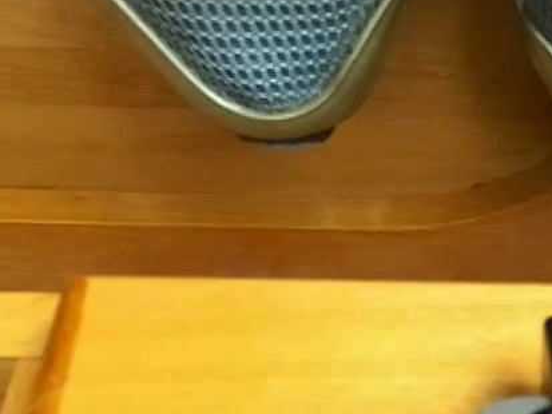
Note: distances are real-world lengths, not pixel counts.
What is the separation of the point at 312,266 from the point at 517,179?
91 mm

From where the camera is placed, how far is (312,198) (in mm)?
394

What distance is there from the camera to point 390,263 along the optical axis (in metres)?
0.401

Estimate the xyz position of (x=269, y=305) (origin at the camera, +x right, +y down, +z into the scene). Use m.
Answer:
(-0.001, 0.018, 0.185)

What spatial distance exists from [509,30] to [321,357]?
0.638 ft

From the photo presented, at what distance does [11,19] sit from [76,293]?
18.3 centimetres

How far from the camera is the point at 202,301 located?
0.187 m

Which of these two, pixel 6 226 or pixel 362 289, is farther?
pixel 6 226

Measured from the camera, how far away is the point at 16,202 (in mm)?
400

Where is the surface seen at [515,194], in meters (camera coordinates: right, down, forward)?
(0.094, -0.005, 0.377)

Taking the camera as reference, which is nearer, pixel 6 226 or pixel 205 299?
pixel 205 299

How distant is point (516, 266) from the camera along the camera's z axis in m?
0.396

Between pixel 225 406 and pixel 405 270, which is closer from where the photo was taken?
pixel 225 406

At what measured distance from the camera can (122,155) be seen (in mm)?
387

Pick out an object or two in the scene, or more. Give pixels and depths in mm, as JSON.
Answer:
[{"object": "drawer", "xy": [301, 383], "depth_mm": 171}]

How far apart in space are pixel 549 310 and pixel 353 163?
203 millimetres

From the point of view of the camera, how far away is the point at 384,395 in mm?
168

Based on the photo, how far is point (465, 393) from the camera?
16.7cm
